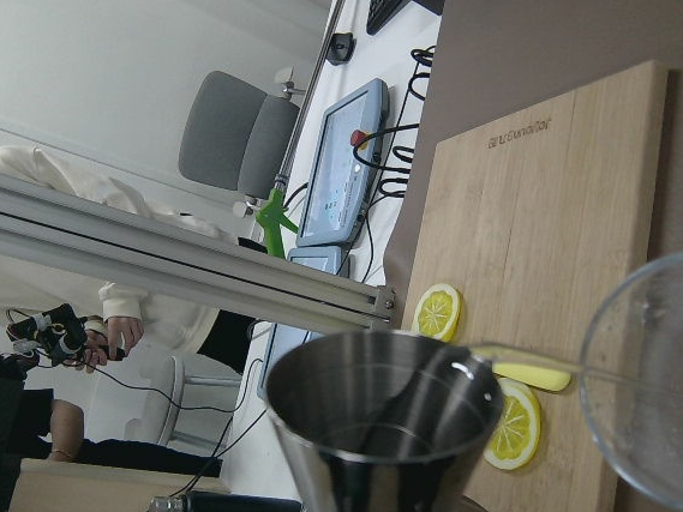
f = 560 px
From the camera's viewpoint, the farther of the point at x=77, y=246 and the point at x=96, y=11 is the point at x=96, y=11.
For the point at x=671, y=408 versus the point at x=15, y=72, closer to the camera is the point at x=671, y=408.
Measured from the camera, the point at x=180, y=347 is 1.461 m away.
Seen from the camera, the point at x=492, y=70 lies at a depth of 0.571 m.
The point at x=521, y=173 appears at a camera distance of 0.467 m.
The Euclidean distance from the point at x=180, y=347 to the point at x=15, y=72 measures 1.488 m.
